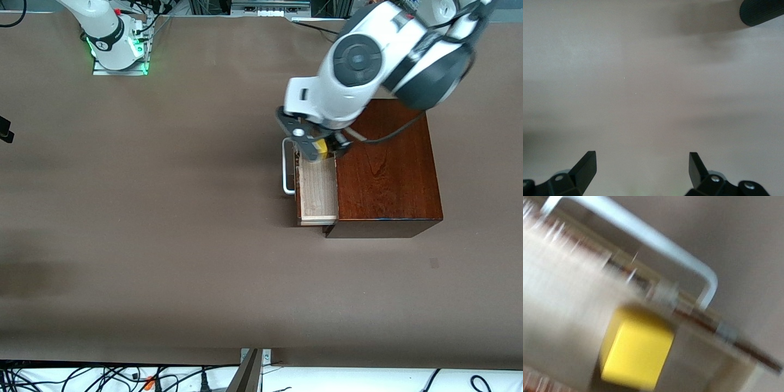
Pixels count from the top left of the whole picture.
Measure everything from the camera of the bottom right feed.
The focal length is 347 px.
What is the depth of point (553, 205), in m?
0.417
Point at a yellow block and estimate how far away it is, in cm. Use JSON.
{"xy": [637, 347], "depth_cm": 30.5}
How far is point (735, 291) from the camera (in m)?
0.489
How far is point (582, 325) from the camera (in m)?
0.336
